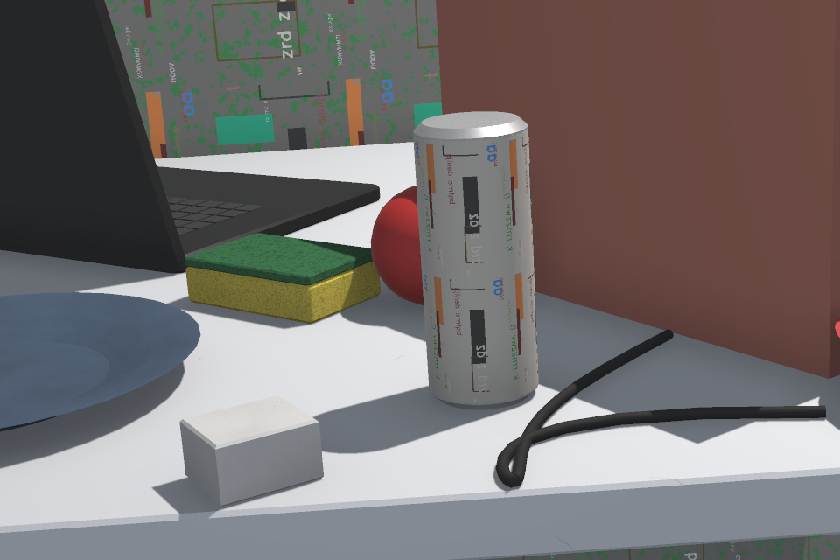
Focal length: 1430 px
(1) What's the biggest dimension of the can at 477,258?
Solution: 13.8 centimetres
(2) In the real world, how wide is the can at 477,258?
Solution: 5.2 centimetres
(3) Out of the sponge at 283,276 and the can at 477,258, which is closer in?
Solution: the can
